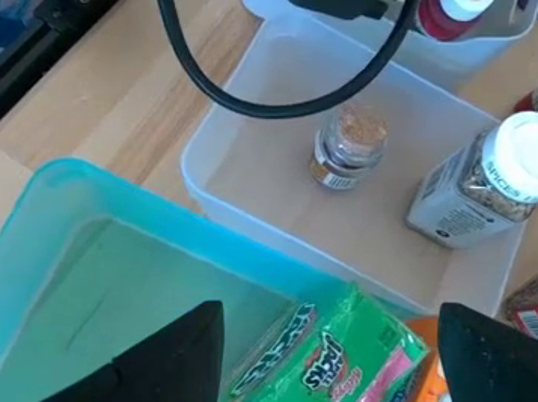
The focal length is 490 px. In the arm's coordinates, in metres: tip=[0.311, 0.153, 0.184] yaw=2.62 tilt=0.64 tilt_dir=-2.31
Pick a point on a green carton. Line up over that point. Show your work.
Green carton: at (315, 380)
Going straight down, the gripper lands at: (276, 347)
Offset right in the picture ≈ 0.011 m
Offset up in the picture ≈ -0.012 m
Picture right, in the arm's axes = (cos(yaw), sin(yaw)) = (cos(2.62), sin(2.62)) = (-0.867, 0.498)
Picture up, in the arm's axes = (-sin(yaw), cos(yaw)) = (-0.498, -0.867)
Move = offset right × picture right + offset up × picture up = 0.011 × (-0.867, 0.498) + (-0.012) × (-0.498, -0.867) = (-0.004, 0.016) m
Goal = tip + move = (0.311, 0.153) + (-0.004, 0.016) = (0.307, 0.169) m
Length of the move = √((-0.004)² + 0.016²) = 0.016 m
Lined up already (within 0.02 m)? 0.016 < 0.02, so yes
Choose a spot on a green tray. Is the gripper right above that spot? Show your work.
Green tray: at (68, 274)
Going straight down, the gripper lands at: (276, 347)
Offset right in the picture ≈ -0.113 m
Offset up in the picture ≈ 0.046 m
Picture right, in the arm's axes = (cos(yaw), sin(yaw)) = (cos(2.62), sin(2.62)) = (-0.867, 0.498)
Picture up, in the arm's axes = (-sin(yaw), cos(yaw)) = (-0.498, -0.867)
Move = offset right × picture right + offset up × picture up = -0.113 × (-0.867, 0.498) + 0.046 × (-0.498, -0.867) = (0.075, -0.096) m
Goal = tip + move = (0.311, 0.153) + (0.075, -0.096) = (0.386, 0.057) m
Length of the move = √(0.075² + (-0.096)²) = 0.122 m
Lined up (within 0.02 m)? 0.122 ≥ 0.02, so no
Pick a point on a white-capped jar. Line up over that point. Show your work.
White-capped jar: at (496, 176)
Going straight down, the gripper lands at: (276, 347)
Offset right in the picture ≈ 0.107 m
Offset up in the picture ≈ 0.082 m
Picture right, in the arm's axes = (cos(yaw), sin(yaw)) = (cos(2.62), sin(2.62)) = (-0.867, 0.498)
Picture up, in the arm's axes = (-sin(yaw), cos(yaw)) = (-0.498, -0.867)
Move = offset right × picture right + offset up × picture up = 0.107 × (-0.867, 0.498) + 0.082 × (-0.498, -0.867) = (-0.134, -0.018) m
Goal = tip + move = (0.311, 0.153) + (-0.134, -0.018) = (0.177, 0.135) m
Length of the move = √((-0.134)² + (-0.018)²) = 0.135 m
Lined up already (within 0.02 m)? 0.135 ≥ 0.02, so no
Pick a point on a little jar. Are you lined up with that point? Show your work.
Little jar: at (347, 145)
Going straight down, the gripper lands at: (276, 347)
Offset right in the picture ≈ 0.044 m
Offset up in the picture ≈ 0.114 m
Picture right, in the arm's axes = (cos(yaw), sin(yaw)) = (cos(2.62), sin(2.62)) = (-0.867, 0.498)
Picture up, in the arm's axes = (-sin(yaw), cos(yaw)) = (-0.498, -0.867)
Move = offset right × picture right + offset up × picture up = 0.044 × (-0.867, 0.498) + 0.114 × (-0.498, -0.867) = (-0.095, -0.077) m
Goal = tip + move = (0.311, 0.153) + (-0.095, -0.077) = (0.216, 0.076) m
Length of the move = √((-0.095)² + (-0.077)²) = 0.122 m
Lined up (within 0.02 m)? 0.122 ≥ 0.02, so no
